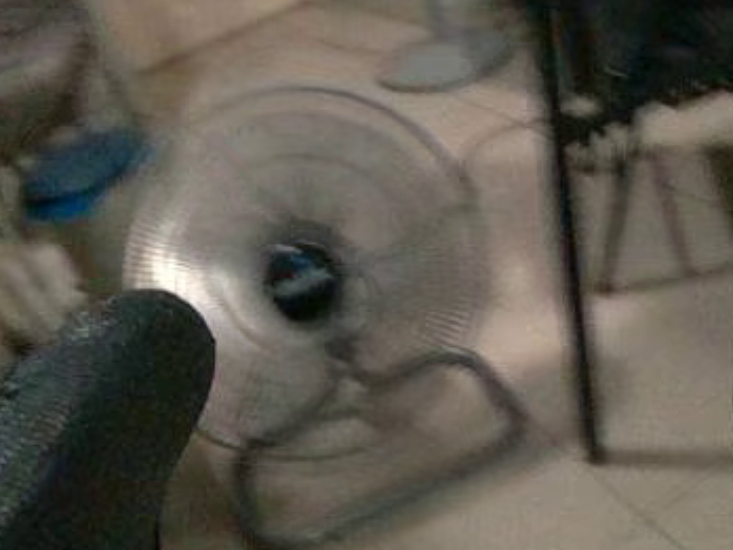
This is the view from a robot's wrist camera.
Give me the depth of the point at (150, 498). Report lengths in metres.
Around 0.09 m
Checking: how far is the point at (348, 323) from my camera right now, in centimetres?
Around 95 cm
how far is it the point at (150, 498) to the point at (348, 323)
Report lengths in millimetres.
Around 862 mm
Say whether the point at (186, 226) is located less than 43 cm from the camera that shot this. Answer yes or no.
No
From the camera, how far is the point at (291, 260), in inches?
Around 37 in
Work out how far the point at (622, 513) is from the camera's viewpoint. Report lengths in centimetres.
Around 94 cm
